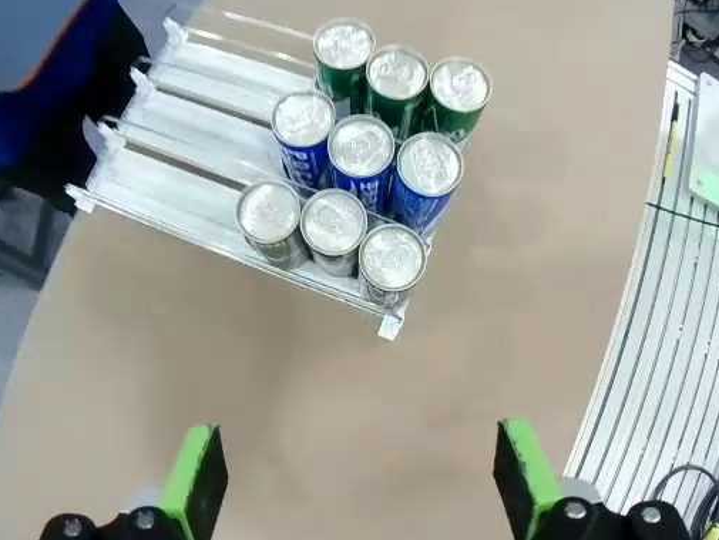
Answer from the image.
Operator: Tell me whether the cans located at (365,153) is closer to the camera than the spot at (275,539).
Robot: yes
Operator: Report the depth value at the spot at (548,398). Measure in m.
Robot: It's roughly 0.490 meters from the lens.
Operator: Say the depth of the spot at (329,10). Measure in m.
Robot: I'd say 0.570 meters.
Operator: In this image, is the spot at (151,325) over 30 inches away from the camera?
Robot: no
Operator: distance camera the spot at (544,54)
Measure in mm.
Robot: Looks like 565 millimeters.
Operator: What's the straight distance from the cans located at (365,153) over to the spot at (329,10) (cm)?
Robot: Straight line: 29.5 centimeters.
